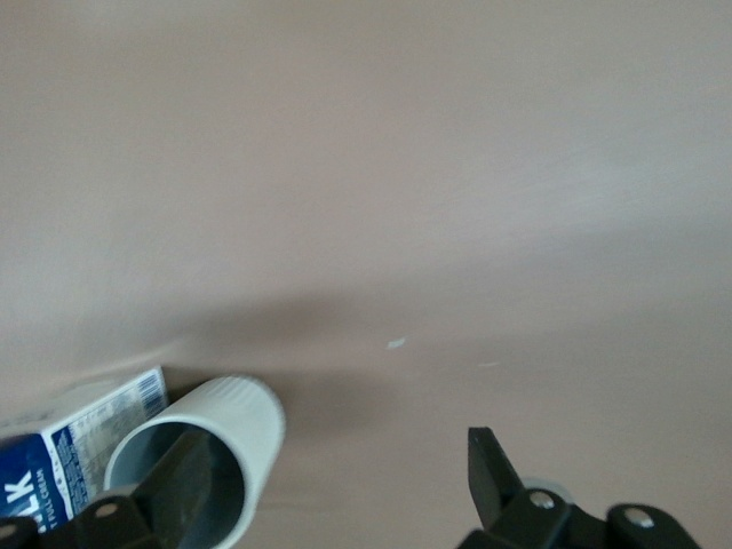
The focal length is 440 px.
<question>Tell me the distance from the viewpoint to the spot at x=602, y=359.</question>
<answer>33.0 cm.</answer>
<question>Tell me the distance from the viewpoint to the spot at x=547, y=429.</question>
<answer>33.4 cm.</answer>
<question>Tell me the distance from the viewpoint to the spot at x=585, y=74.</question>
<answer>32.1 cm.</answer>
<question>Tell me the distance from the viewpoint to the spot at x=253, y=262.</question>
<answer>33.4 cm.</answer>
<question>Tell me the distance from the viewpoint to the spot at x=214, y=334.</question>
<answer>33.7 cm.</answer>
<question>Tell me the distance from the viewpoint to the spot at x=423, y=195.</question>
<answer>32.9 cm.</answer>
